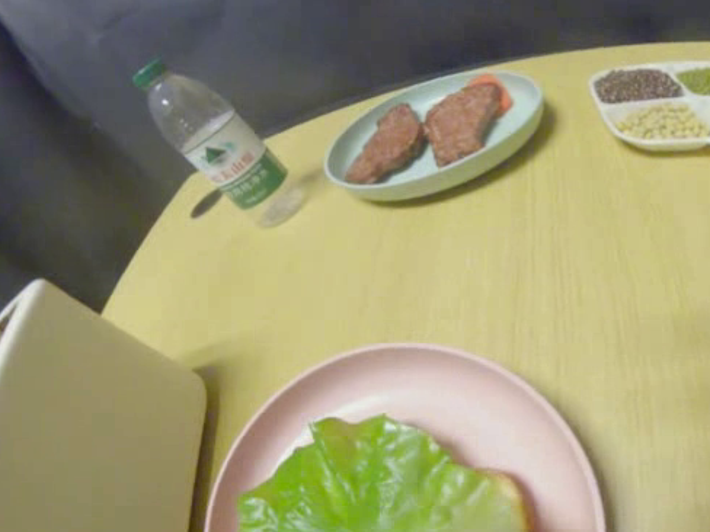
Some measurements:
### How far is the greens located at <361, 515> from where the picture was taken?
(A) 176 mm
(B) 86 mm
A

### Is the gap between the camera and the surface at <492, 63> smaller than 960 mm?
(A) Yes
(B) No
A

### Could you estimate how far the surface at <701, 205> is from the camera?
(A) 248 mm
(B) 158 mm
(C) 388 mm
A

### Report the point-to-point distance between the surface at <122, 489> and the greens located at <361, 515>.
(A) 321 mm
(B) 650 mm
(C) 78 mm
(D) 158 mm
D

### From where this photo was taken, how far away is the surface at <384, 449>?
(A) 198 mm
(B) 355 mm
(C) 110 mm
A

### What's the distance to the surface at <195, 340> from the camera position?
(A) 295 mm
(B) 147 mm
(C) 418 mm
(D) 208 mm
C

